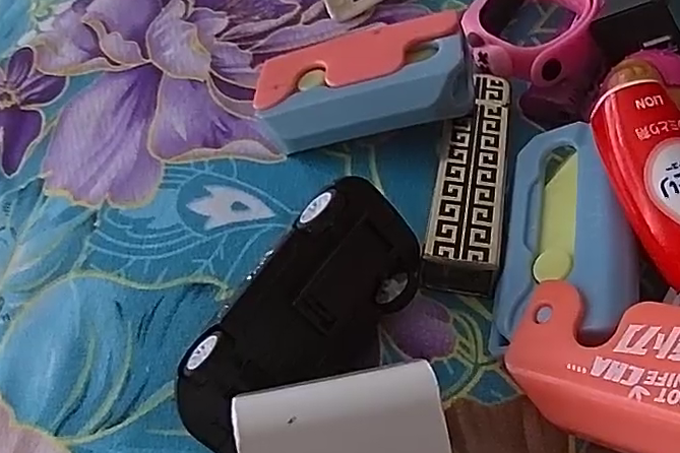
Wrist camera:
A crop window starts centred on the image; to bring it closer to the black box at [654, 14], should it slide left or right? right
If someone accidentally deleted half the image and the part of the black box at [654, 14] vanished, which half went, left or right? right
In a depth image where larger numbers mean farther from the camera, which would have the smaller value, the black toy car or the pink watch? the black toy car
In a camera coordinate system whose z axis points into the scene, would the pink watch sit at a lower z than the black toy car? no
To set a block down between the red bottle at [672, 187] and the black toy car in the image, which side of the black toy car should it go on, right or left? right
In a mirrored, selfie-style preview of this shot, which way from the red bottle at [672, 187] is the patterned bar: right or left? right
